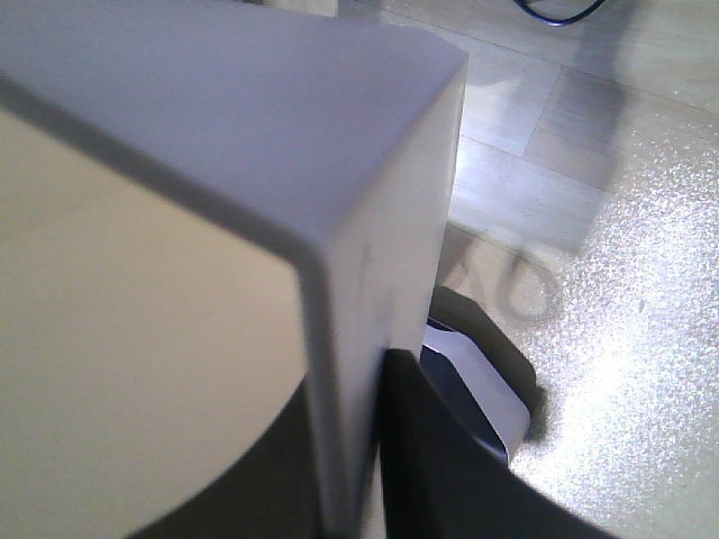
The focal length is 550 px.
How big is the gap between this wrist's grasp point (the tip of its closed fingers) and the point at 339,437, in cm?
3.6

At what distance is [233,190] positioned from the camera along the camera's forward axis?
3.14 inches

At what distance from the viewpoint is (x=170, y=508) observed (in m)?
0.207

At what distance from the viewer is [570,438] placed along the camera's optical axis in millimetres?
814

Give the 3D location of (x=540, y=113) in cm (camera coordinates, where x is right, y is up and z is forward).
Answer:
(24.7, 19.3, 77.9)

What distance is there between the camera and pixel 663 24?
27.20 inches

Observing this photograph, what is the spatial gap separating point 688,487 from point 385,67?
81.7 centimetres

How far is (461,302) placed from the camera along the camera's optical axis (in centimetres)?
91.1

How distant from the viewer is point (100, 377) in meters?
0.275

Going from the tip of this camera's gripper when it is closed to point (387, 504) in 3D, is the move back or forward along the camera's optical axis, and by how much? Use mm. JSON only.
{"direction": "back", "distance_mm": 27}

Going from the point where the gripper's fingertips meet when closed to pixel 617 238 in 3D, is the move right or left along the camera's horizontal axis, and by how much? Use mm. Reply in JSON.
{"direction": "right", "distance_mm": 335}

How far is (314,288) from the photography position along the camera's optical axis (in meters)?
0.075

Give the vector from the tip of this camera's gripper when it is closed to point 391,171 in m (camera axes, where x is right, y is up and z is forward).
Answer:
(0.005, 0.045, -0.019)

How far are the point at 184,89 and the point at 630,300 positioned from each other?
74.0cm

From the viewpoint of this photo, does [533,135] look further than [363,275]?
Yes

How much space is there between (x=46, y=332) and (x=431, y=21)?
718 millimetres

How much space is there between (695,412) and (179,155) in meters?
0.815

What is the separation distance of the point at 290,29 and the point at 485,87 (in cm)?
67.8

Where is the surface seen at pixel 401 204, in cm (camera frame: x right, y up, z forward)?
(0.8, 1.0, 12.1)

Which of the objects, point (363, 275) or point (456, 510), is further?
point (363, 275)

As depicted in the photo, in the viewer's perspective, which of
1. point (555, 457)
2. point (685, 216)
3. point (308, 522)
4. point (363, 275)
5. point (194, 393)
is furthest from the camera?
point (555, 457)

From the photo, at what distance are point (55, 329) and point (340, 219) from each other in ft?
0.879

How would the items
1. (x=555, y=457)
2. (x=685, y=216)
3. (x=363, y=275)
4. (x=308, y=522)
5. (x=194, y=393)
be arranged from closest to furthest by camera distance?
(x=308, y=522)
(x=363, y=275)
(x=194, y=393)
(x=685, y=216)
(x=555, y=457)

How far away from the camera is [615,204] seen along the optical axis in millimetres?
739

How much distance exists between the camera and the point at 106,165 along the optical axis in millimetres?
89

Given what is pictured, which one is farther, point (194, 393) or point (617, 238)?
point (617, 238)

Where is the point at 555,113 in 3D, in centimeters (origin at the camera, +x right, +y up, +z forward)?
(26.3, 19.0, 76.9)
